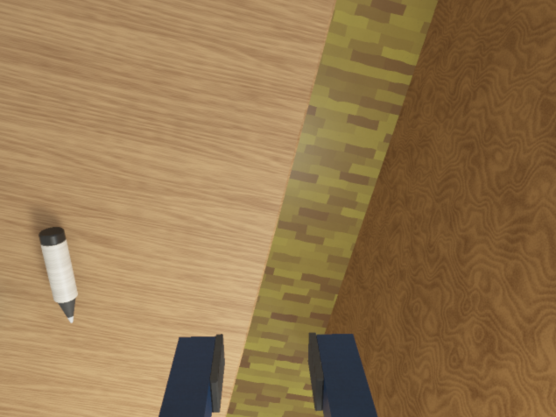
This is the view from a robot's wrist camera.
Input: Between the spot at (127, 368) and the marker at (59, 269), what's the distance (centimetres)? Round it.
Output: 12 cm
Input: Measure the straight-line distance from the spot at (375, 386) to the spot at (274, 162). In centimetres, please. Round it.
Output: 73 cm
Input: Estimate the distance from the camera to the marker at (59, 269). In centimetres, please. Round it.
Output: 34 cm
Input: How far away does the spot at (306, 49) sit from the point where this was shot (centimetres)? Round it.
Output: 31 cm
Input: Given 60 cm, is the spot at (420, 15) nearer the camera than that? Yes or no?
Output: no
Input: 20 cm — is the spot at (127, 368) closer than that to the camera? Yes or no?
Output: no
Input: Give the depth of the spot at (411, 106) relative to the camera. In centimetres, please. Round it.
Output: 102 cm
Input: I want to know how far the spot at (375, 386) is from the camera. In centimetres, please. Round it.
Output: 92 cm
